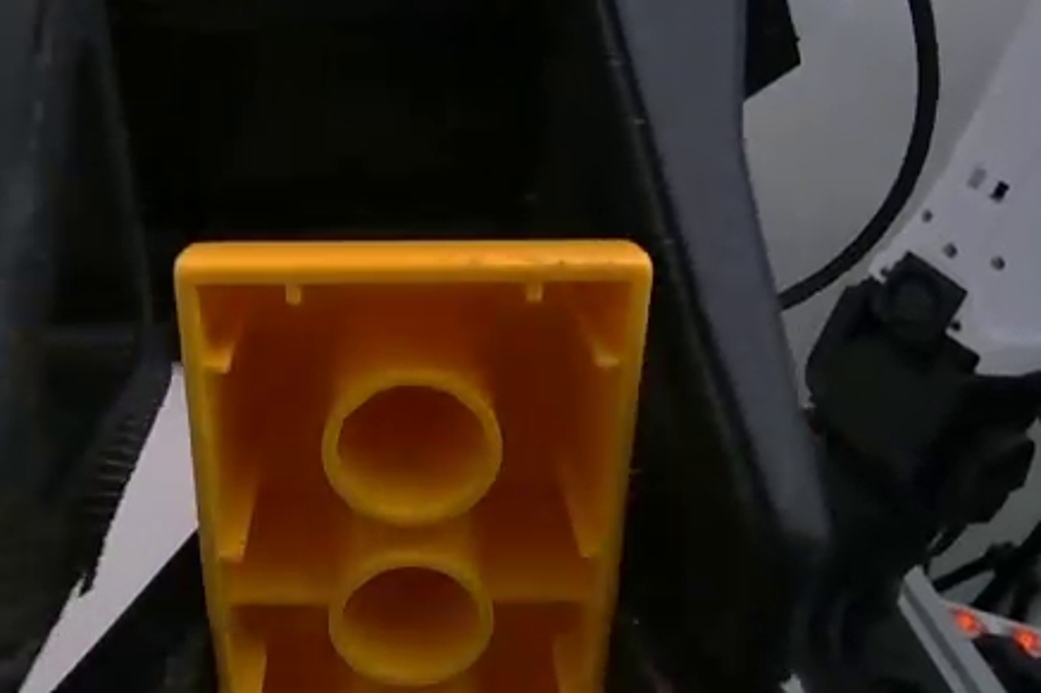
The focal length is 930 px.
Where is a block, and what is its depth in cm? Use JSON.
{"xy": [410, 534], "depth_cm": 7.2}
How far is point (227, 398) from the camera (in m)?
0.068
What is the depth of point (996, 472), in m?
0.389
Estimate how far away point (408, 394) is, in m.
0.072
